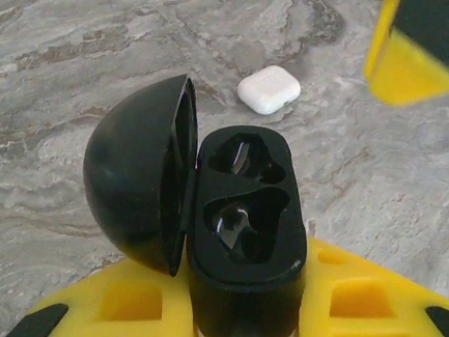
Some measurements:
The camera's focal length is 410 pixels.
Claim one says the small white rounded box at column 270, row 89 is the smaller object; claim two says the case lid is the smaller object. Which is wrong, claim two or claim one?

Claim one

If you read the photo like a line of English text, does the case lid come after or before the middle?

Before

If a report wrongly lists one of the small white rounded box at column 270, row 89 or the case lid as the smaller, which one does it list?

The small white rounded box

